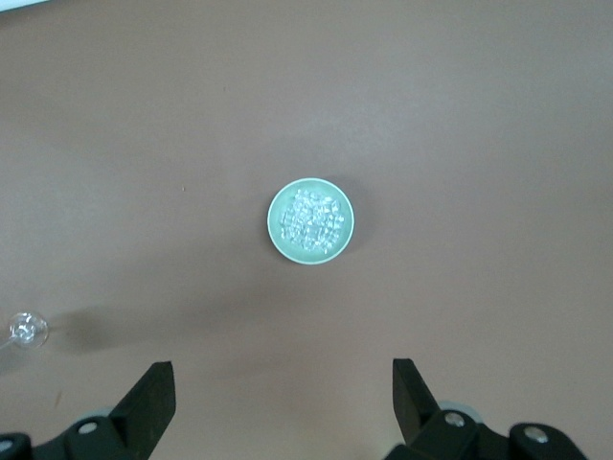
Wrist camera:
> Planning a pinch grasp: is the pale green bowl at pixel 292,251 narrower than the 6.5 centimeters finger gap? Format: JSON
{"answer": false}
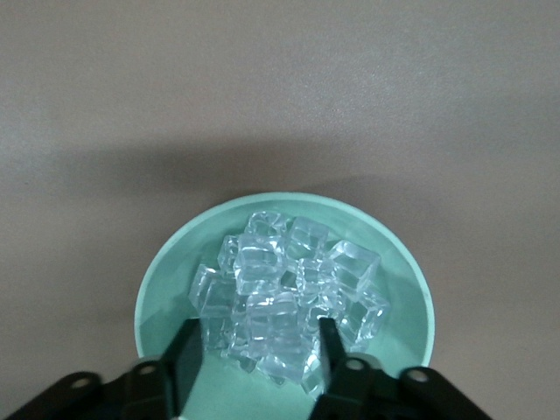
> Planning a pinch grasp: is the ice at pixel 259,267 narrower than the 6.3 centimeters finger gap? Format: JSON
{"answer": true}
